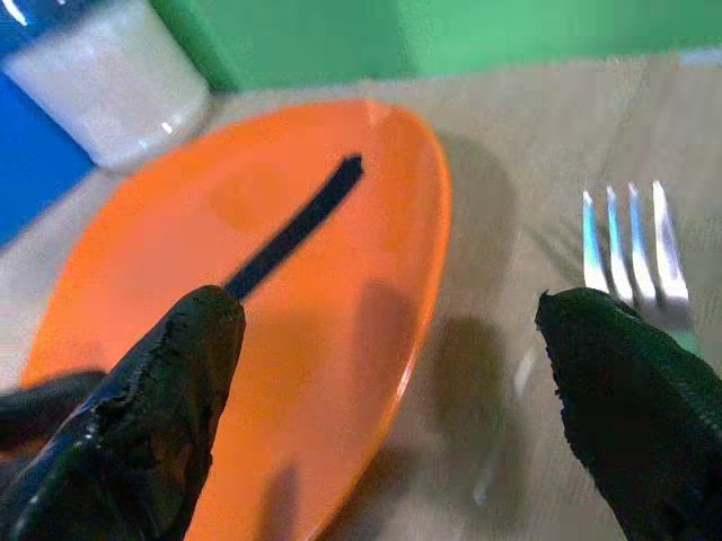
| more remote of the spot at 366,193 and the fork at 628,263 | spot at 366,193 |
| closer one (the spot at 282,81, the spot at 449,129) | spot at 449,129 |
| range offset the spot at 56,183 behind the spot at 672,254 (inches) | 10 |
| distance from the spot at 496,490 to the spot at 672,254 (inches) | 3 |
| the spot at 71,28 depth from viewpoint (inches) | 12 |
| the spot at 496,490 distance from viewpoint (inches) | 4 |
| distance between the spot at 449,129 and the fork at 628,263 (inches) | 4 |
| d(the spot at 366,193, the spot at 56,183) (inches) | 13 |
